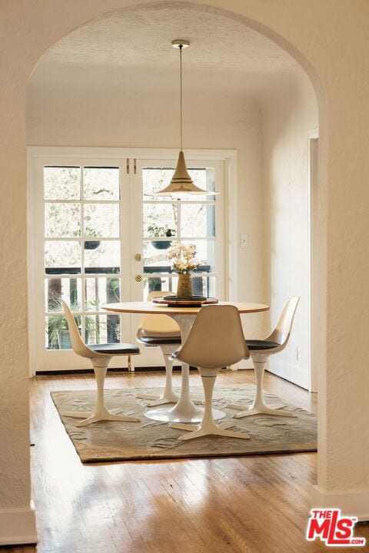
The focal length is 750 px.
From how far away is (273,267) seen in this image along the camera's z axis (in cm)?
698

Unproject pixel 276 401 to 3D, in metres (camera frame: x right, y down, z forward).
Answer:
(0.69, 0.94, 5.63)

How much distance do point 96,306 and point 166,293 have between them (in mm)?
1220

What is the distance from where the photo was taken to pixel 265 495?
3.46 m

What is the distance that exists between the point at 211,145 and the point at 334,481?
4.51 meters

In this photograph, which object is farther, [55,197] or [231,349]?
[55,197]

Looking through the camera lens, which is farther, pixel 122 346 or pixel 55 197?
pixel 55 197

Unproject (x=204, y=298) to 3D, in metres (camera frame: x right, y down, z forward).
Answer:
(0.14, 0.15, 5.23)

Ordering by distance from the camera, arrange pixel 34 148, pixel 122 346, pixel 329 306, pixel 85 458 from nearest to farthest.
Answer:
pixel 329 306
pixel 85 458
pixel 122 346
pixel 34 148

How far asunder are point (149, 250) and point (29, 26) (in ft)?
14.3

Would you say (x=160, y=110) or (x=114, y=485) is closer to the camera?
(x=114, y=485)

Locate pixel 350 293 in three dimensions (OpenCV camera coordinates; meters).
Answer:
(0.71, 0.07, 3.21)

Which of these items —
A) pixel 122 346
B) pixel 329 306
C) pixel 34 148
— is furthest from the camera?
pixel 34 148

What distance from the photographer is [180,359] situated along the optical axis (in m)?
4.46

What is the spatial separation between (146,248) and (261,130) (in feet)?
5.27

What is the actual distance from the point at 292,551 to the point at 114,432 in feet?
6.57

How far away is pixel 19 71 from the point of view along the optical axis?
9.46ft

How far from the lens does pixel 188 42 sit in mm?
5340

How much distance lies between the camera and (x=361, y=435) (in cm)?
323

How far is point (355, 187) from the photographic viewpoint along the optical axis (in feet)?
10.5

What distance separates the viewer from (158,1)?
9.92ft

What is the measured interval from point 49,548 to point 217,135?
501cm

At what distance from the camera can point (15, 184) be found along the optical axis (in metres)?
2.92
